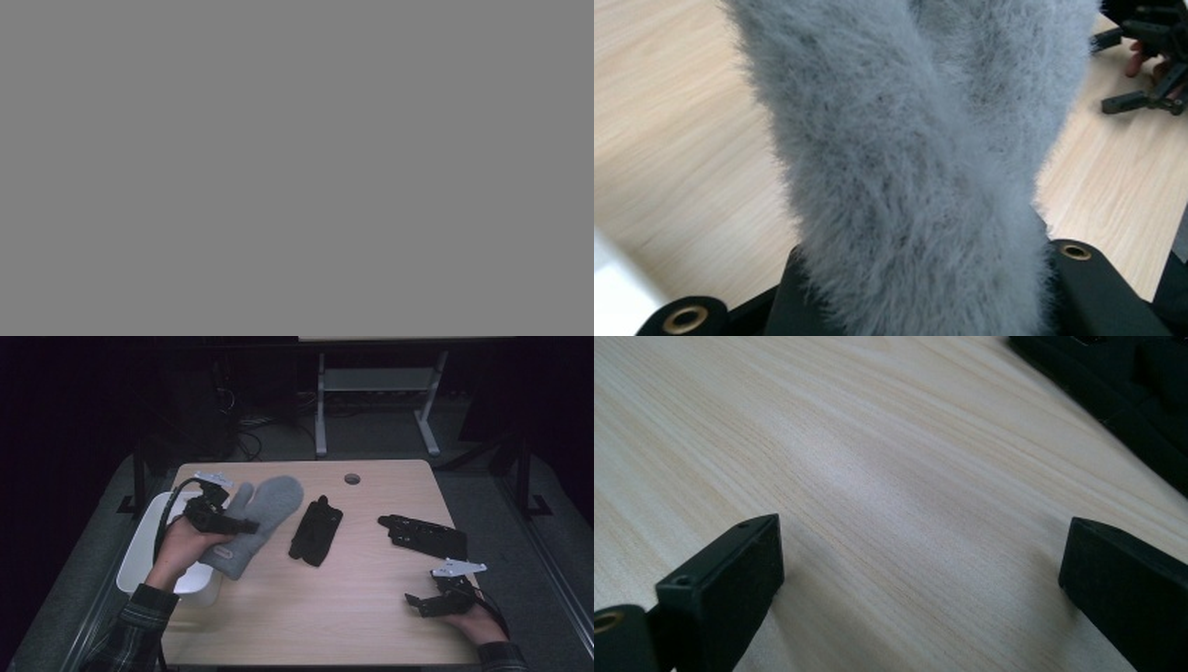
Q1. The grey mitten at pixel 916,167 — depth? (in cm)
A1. 6.0 centimeters.

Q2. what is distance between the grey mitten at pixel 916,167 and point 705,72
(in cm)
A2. 31.8 centimeters.

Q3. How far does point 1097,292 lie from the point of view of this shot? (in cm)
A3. 6.5 centimeters.

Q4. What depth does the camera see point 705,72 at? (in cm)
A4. 31.2 centimeters.

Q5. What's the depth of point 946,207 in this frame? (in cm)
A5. 6.0 centimeters.

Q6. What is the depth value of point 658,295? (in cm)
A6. 23.2 centimeters.

